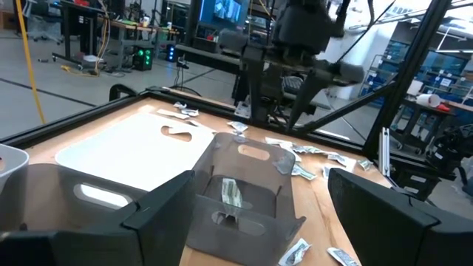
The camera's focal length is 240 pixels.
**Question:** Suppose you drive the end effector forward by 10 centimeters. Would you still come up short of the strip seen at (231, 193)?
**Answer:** yes

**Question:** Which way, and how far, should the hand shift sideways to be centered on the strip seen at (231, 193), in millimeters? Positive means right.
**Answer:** -22

